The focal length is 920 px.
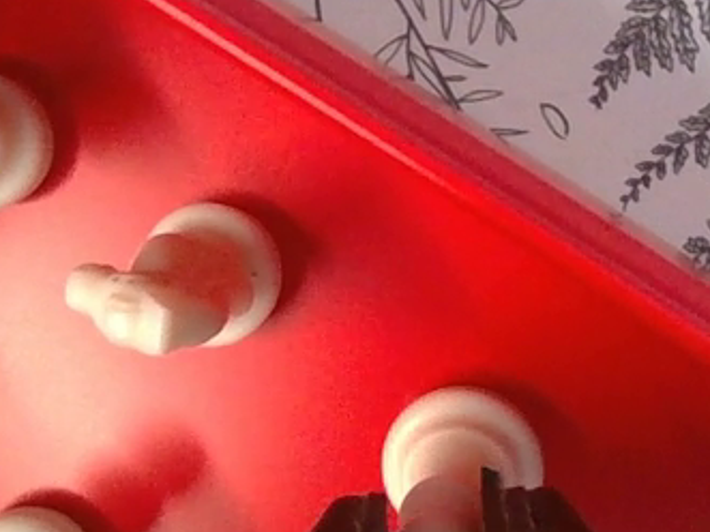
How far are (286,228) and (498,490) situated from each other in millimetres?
44

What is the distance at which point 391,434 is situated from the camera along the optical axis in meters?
0.117

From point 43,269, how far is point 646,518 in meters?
0.084

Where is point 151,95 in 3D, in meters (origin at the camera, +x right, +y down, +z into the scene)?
(-0.026, -0.022, 0.118)

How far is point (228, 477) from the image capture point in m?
0.124

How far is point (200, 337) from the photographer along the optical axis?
0.318ft

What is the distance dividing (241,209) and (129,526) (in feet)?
0.151

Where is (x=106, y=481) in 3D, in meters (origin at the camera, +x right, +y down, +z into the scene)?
(-0.033, 0.029, 0.128)

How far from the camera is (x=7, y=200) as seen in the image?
121 millimetres

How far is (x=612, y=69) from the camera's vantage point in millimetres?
111

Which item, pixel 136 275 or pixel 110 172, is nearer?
pixel 136 275

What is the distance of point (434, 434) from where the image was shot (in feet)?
0.368

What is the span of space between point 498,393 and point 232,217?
0.040 m

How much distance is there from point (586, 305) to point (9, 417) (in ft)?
0.256

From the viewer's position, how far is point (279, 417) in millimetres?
122

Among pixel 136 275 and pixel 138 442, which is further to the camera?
pixel 138 442

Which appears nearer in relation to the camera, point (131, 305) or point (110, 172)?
point (131, 305)

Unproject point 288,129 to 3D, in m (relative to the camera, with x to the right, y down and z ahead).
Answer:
(-0.008, -0.017, 0.116)

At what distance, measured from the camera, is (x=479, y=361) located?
11.6 cm

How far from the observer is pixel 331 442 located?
12.1cm

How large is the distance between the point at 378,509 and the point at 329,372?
0.108 feet
